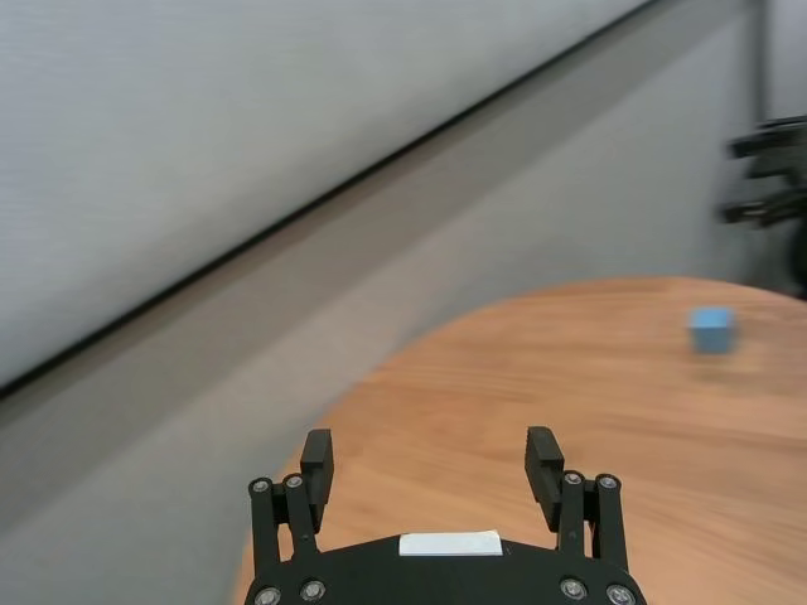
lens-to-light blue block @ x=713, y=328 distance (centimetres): 43.6
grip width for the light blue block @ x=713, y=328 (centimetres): 3.9
